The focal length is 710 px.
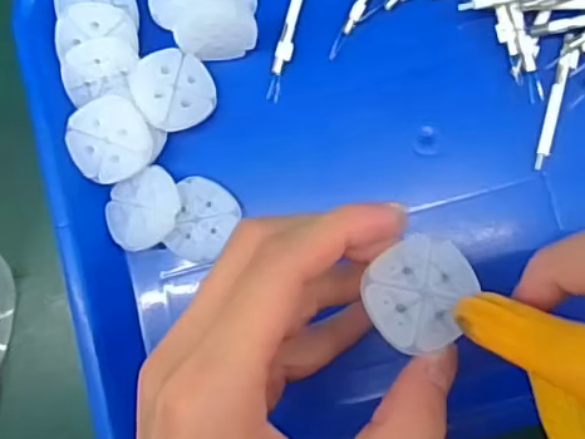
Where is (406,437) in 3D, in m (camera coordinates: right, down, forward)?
(0.034, 0.065, 0.211)

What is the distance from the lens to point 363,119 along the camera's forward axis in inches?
12.40

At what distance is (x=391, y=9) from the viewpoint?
0.313m

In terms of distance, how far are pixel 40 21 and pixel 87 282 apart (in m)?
0.117

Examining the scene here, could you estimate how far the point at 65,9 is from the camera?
1.041 ft

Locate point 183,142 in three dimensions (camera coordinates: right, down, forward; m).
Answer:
(-0.048, -0.035, 0.319)

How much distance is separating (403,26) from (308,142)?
67 millimetres

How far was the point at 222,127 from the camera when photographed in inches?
12.57

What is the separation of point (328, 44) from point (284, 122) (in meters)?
0.040

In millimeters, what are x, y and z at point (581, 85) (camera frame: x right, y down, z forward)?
(125, -58, 295)

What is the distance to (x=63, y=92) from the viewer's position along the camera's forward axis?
319mm

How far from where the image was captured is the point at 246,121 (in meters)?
0.319

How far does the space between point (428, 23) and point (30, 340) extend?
23.9 cm

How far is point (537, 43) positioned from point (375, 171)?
89 mm

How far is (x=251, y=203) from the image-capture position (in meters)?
0.316

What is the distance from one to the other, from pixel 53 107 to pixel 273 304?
0.172 meters

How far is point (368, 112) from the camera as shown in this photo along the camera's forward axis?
315 mm

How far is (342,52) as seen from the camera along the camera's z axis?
0.315m
